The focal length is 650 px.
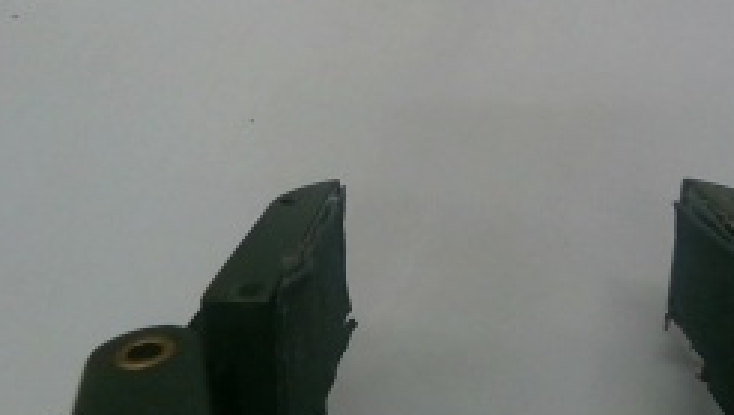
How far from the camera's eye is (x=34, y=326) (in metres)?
0.150

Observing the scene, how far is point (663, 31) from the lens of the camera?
0.150 metres

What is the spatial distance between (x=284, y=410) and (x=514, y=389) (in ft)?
0.181

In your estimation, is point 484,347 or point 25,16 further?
point 25,16

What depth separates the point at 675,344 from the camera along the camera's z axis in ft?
0.361

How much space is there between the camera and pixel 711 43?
144mm

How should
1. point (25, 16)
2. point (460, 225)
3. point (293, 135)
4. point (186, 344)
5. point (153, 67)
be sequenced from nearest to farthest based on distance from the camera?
point (186, 344)
point (460, 225)
point (293, 135)
point (153, 67)
point (25, 16)

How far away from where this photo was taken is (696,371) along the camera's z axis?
10.7 centimetres

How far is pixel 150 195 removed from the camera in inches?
6.39

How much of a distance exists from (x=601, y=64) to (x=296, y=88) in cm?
7.7

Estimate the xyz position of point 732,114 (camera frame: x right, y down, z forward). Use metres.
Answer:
(0.080, -0.020, 0.132)

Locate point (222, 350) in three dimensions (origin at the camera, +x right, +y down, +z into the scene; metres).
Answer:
(-0.015, 0.015, 0.072)

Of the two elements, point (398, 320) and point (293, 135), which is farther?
point (293, 135)

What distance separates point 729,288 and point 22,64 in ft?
0.662

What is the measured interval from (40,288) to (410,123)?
0.091 meters

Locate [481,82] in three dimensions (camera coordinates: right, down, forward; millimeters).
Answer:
(28, -31, 156)

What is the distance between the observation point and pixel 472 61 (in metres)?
0.160

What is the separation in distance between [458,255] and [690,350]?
47 mm

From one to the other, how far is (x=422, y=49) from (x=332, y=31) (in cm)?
2.8

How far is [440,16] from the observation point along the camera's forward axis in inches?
6.77

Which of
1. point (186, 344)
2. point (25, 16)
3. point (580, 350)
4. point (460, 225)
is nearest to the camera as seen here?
point (186, 344)

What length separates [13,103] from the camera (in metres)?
0.196

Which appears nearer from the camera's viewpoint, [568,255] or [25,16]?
[568,255]
